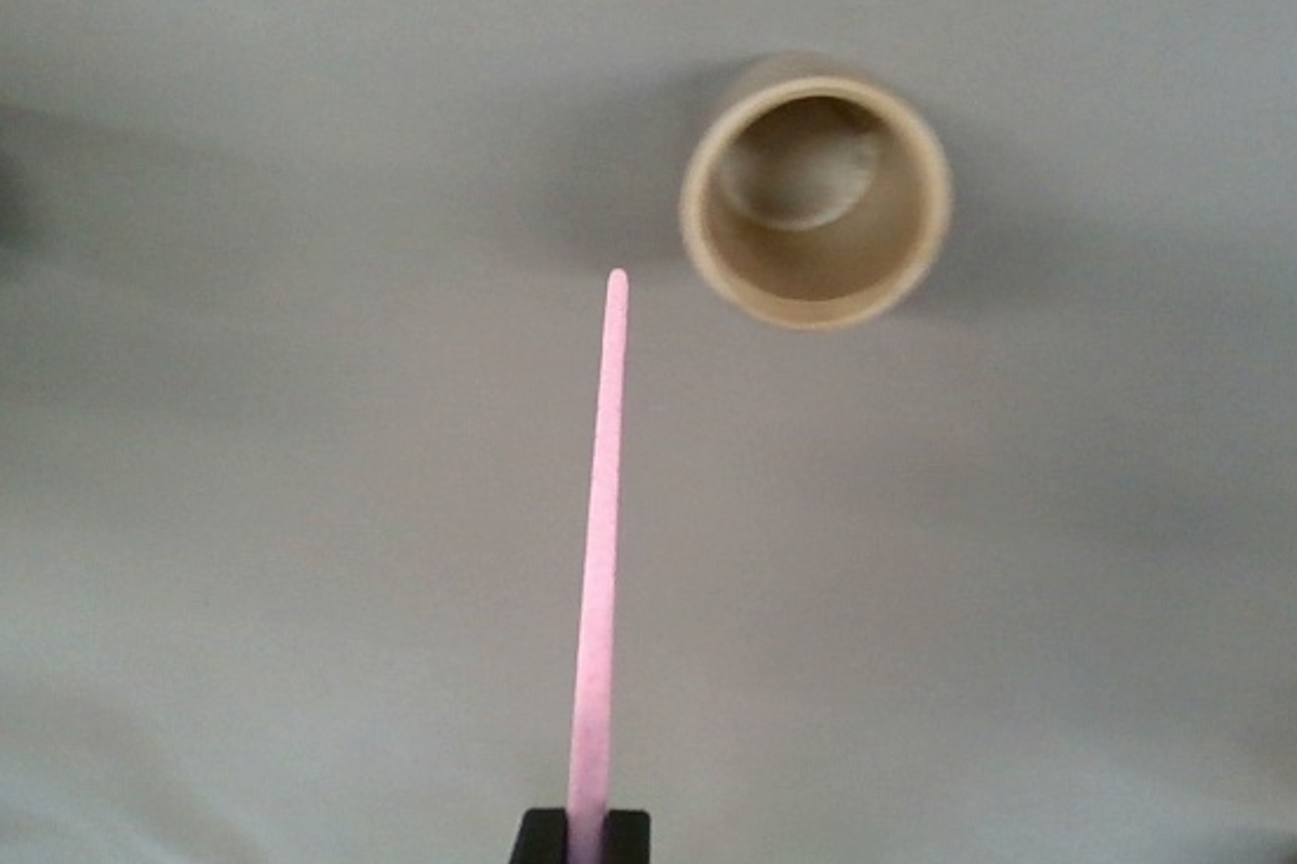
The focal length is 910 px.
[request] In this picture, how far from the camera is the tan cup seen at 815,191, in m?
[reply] 0.398 meters.
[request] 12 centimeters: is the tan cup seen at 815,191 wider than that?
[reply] No.
